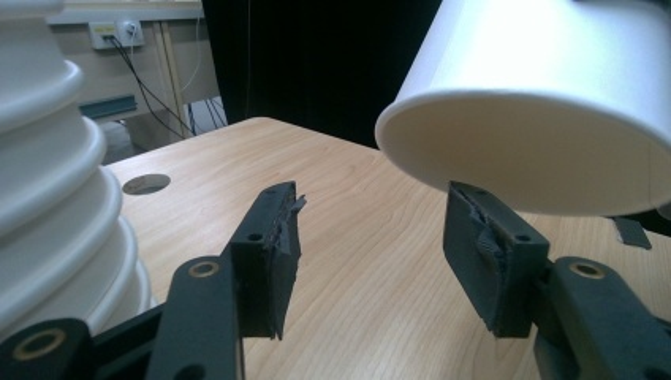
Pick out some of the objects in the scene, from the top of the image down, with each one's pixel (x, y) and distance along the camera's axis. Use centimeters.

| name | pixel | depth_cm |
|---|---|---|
| white power socket | [130, 34] | 127.1 |
| black curtain | [326, 67] | 127.2 |

